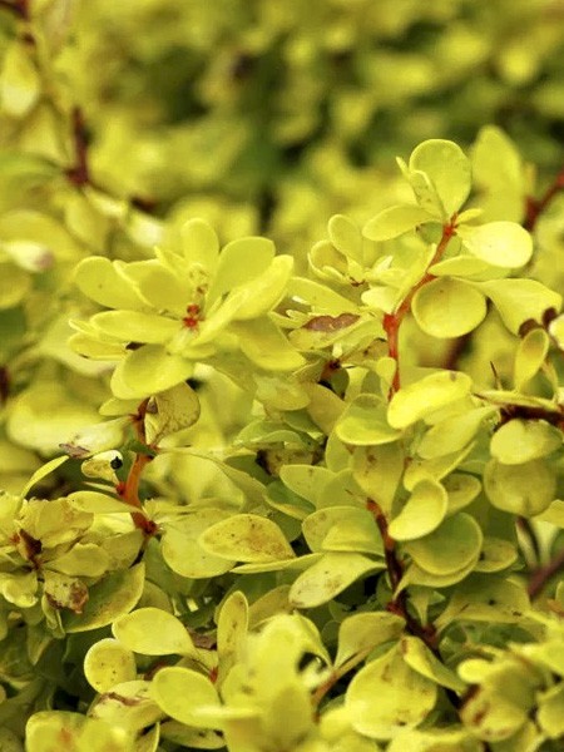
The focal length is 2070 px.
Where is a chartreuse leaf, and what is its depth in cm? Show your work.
Pixel: (389, 696)
Edge pixels: (350, 717), (425, 677)
Apparent size = √((425 − 350)² + (717 − 677)²) = 85 px
Actual size ≈ 1.4 cm
Depth = focal length × actual size ÷ apparent size = 2070 × 1.4 ÷ 85 = 34.1 cm
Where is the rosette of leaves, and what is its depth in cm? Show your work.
Pixel: (186, 312)
Edge pixels: (73, 337), (283, 292)
Apparent size = √((283 − 73)² + (337 − 292)²) = 215 px
Actual size ≈ 3.8 cm
Depth = focal length × actual size ÷ apparent size = 2070 × 3.8 ÷ 215 = 36.6 cm
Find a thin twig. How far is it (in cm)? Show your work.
Pixel: (406, 305)
Edge pixels: (389, 397), (454, 214)
Apparent size = √((454 − 389)² + (397 − 214)²) = 194 px
Actual size ≈ 3.5 cm
Depth = focal length × actual size ÷ apparent size = 2070 × 3.5 ÷ 194 = 37.3 cm
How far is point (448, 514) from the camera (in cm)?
36.0
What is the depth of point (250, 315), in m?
0.365
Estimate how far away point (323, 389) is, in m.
0.391
